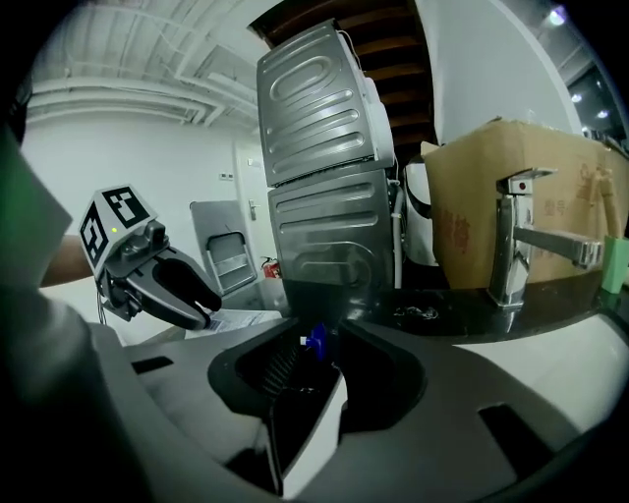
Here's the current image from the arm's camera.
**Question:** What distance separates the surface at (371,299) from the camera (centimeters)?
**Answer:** Estimated at 23.2 centimeters.

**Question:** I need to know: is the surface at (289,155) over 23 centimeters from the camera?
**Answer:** yes

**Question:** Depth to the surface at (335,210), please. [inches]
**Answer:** Roughly 20.5 inches from the viewpoint.

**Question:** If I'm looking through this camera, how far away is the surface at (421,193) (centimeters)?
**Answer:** I'd estimate 88.0 centimeters.

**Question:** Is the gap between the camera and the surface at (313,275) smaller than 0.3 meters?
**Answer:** no

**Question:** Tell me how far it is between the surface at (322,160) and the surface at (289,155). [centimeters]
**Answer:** ~15.5 centimeters

